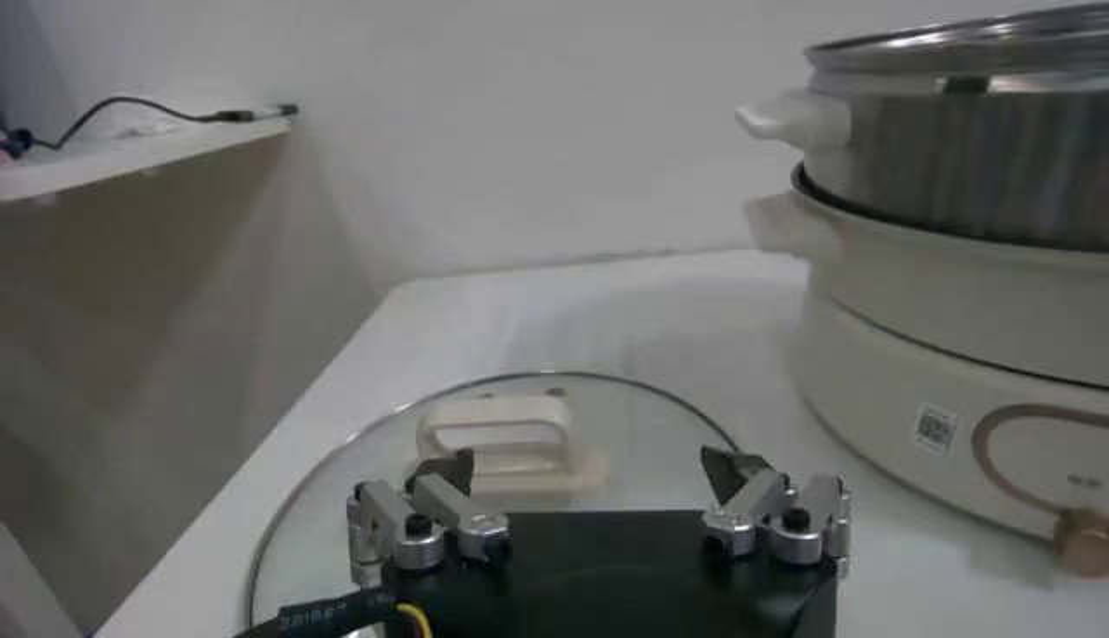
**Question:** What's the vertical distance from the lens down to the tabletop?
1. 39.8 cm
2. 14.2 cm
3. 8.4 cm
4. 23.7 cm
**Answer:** 4

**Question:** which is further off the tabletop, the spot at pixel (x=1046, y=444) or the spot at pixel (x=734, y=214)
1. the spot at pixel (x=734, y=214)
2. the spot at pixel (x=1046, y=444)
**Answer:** 2

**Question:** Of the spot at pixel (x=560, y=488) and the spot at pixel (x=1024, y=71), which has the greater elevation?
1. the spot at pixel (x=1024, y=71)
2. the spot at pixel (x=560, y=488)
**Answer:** 1

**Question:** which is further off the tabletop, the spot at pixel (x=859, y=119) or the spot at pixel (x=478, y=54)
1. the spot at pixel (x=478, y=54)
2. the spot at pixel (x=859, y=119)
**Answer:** 1

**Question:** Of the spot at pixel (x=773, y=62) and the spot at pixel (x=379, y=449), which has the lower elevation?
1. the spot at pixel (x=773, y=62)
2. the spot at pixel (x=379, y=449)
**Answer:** 2

